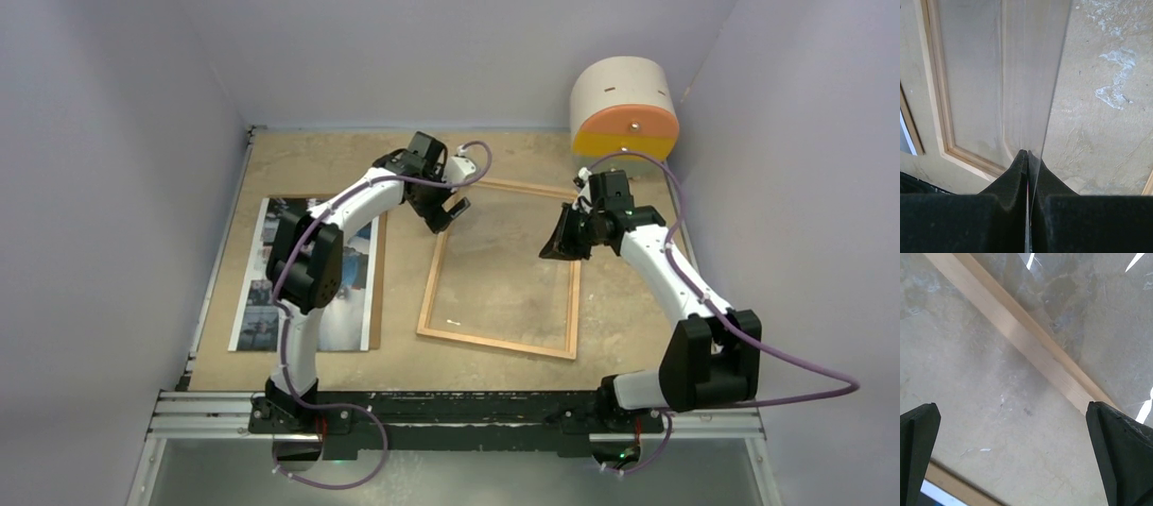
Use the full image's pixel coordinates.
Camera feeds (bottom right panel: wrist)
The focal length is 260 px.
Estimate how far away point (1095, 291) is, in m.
0.18
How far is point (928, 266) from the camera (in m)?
0.18
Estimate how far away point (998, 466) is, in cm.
23.0
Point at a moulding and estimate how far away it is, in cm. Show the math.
Position in the image: (1009, 326)
Opposite edges: (991, 322), (1014, 299)
Span in the image = √((1014 − 991)² + (322 − 299)²) = 33 px
Actual span ≈ 2.4 cm
Distance from the camera = focal length × actual span / span in the image = 260 × 2.4 / 33 = 18.9 cm
